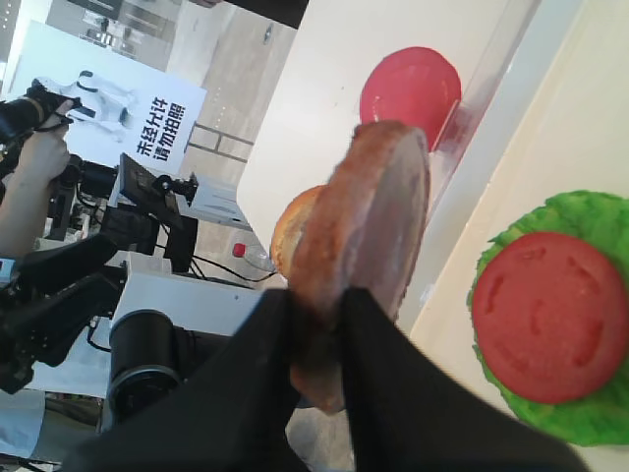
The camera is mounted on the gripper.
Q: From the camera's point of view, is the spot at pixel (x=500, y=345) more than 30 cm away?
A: Nope.
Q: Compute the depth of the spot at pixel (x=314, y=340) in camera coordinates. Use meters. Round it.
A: Close to 0.12 m.
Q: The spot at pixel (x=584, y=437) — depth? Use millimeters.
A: I'd say 214 mm.
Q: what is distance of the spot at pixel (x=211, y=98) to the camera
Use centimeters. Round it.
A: About 409 cm from the camera.
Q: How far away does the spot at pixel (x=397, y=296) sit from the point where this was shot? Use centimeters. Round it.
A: 16 cm from the camera.
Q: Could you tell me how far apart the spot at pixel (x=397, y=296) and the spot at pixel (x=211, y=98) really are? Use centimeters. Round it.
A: ~418 cm
